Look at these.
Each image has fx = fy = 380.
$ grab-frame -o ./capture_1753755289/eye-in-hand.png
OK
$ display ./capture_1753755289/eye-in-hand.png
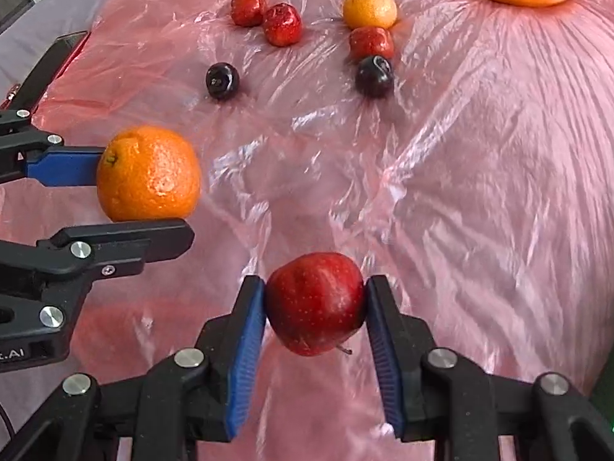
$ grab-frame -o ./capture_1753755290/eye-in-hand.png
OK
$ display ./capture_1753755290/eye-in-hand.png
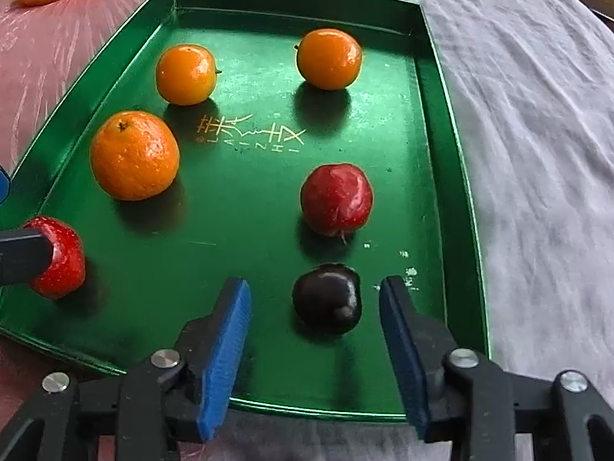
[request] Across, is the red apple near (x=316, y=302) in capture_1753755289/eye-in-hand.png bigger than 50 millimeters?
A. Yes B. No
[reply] B.
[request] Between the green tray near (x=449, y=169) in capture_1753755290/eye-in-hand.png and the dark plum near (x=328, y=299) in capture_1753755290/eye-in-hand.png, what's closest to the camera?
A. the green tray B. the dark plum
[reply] B.
